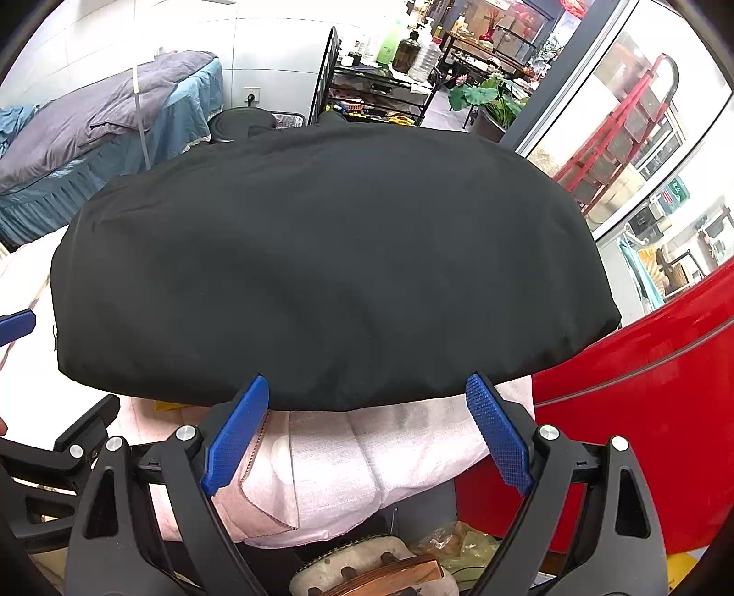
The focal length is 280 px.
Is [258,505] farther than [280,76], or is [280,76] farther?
[280,76]

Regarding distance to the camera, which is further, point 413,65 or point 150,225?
point 413,65

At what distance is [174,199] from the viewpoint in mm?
177

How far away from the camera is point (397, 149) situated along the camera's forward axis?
205mm

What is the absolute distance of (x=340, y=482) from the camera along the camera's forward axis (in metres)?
0.26

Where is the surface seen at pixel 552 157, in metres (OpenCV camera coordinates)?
(1.333, -1.012, 1.467)

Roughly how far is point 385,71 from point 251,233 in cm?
74.8

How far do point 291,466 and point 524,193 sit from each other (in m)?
0.33

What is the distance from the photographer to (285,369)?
0.14m

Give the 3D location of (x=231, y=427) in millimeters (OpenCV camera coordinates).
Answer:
(-40, 39, 76)

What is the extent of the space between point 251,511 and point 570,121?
7.006 ft

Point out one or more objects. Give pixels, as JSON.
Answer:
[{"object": "red panel", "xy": [642, 435]}, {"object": "wooden handle", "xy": [381, 572]}]

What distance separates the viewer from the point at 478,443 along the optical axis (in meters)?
0.31

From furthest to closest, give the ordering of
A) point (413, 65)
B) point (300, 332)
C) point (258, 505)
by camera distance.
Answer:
point (413, 65) → point (258, 505) → point (300, 332)

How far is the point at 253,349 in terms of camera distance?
0.14m

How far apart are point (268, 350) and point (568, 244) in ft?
0.72

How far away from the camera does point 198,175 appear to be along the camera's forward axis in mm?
191

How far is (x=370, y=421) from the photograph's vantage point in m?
0.29
